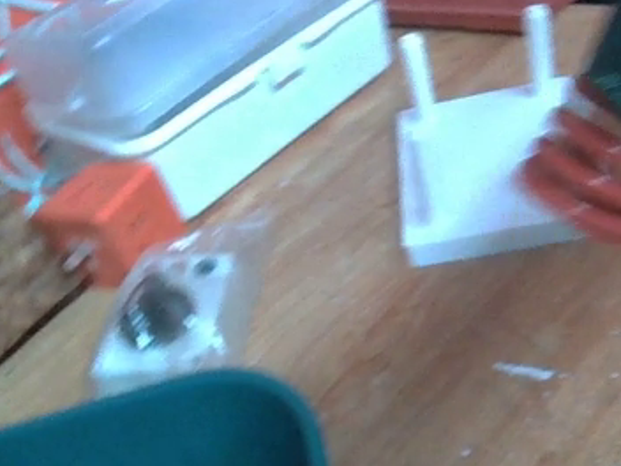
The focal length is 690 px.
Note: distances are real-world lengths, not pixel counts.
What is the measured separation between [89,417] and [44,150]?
1.209ft

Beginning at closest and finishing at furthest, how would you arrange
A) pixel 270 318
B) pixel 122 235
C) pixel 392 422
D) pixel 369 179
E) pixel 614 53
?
pixel 614 53
pixel 392 422
pixel 270 318
pixel 122 235
pixel 369 179

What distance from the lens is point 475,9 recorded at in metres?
0.589

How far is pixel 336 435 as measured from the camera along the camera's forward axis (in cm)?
30.8

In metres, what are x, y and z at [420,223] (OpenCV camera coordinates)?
(0.063, -0.005, 0.389)

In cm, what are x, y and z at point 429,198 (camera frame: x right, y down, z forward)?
(6.9, -2.0, 39.9)

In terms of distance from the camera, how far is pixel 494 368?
311 mm

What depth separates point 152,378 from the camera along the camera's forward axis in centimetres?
32.4

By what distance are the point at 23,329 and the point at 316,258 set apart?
0.586ft

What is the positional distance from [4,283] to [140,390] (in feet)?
0.578

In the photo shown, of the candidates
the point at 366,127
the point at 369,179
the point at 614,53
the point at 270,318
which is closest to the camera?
the point at 614,53

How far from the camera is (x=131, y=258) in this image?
0.432m

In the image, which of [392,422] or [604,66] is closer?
[604,66]

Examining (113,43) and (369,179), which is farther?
(369,179)

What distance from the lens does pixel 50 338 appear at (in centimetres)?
43.0

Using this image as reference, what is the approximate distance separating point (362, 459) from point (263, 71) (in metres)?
0.298

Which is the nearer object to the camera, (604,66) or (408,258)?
(604,66)

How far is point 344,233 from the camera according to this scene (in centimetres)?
42.9

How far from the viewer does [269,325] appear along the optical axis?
15.01 inches

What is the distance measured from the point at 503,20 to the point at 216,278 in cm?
35.7

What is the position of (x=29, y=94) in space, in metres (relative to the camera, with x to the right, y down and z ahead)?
(-0.200, -0.098, 0.512)

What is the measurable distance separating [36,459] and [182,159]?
0.774 feet

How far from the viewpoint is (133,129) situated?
0.445 m
